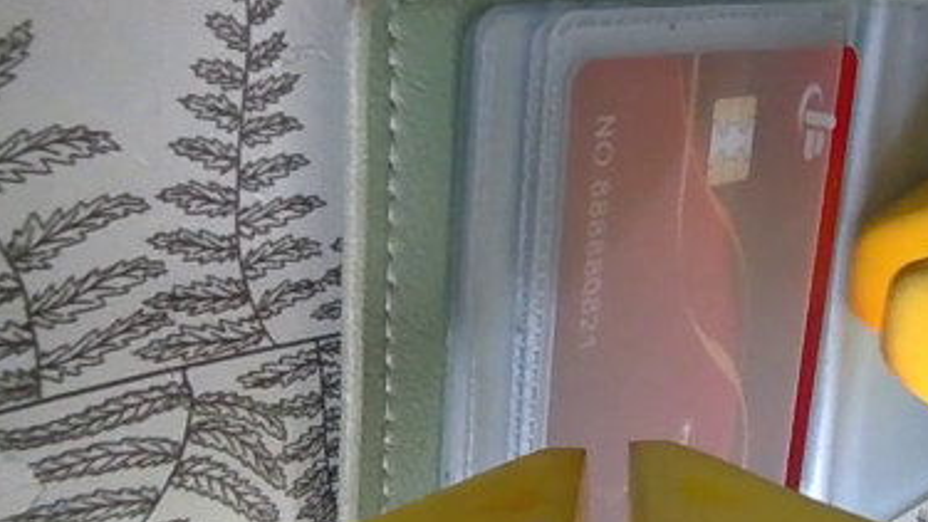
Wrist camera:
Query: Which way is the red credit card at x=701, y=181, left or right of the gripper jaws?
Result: Right.
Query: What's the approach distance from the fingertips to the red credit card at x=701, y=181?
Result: 3.3 centimetres.
